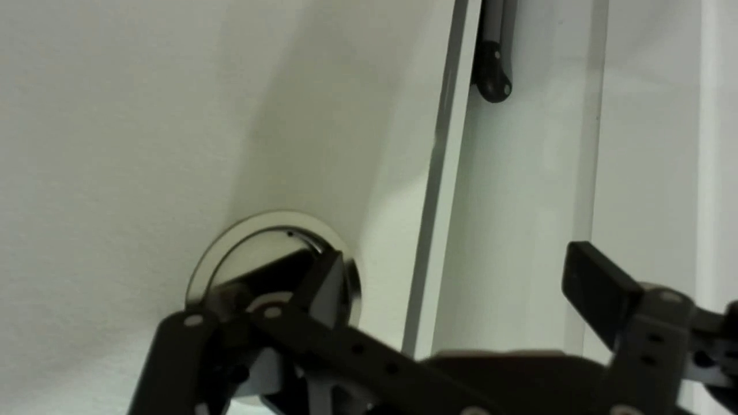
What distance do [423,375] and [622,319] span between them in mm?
78

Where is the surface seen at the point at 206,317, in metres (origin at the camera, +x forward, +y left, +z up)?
(0.106, 0.041, -0.027)

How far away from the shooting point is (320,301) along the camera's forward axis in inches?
4.75

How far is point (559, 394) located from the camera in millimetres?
84

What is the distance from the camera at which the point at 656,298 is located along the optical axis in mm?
115

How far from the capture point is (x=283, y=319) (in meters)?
0.110

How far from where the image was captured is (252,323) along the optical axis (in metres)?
0.112

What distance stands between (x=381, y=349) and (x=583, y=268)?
91 millimetres

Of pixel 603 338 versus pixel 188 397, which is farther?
pixel 603 338

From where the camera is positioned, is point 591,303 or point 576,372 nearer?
point 576,372

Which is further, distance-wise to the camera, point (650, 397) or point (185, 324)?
point (185, 324)

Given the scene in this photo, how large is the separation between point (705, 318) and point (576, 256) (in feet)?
0.141

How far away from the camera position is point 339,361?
0.291ft

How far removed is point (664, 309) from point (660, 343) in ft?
0.079

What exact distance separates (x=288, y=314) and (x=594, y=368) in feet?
0.237

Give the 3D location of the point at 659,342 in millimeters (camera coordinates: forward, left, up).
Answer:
(90, -61, -28)

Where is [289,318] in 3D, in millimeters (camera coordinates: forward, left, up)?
(108, 21, -28)

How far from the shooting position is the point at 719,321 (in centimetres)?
11.1

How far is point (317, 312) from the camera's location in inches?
4.55

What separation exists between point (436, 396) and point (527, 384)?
0.025 m

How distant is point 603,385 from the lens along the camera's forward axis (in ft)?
0.249
